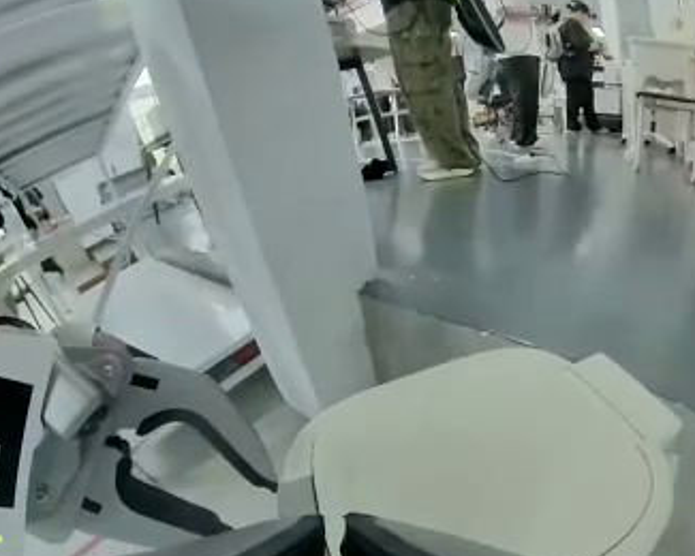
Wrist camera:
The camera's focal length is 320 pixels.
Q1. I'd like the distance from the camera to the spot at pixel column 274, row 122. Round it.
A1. 20 inches

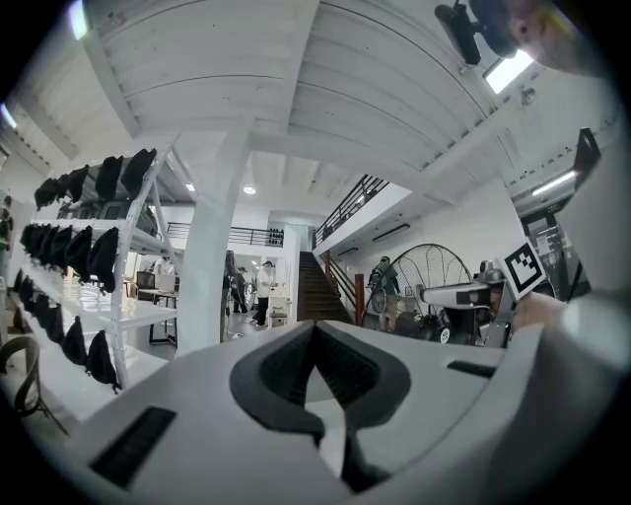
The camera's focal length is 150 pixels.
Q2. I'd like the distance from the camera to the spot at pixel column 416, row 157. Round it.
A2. 63 inches

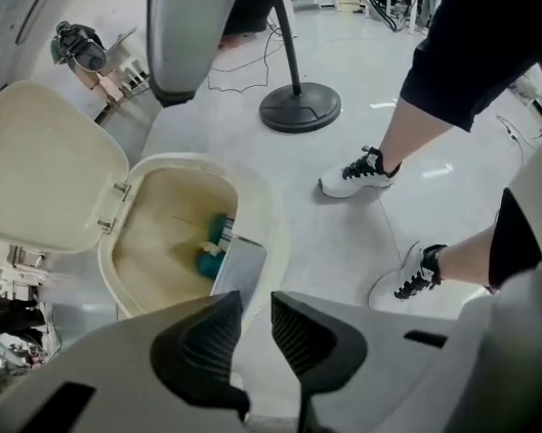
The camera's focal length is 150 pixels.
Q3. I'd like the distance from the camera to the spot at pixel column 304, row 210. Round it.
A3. 17 inches

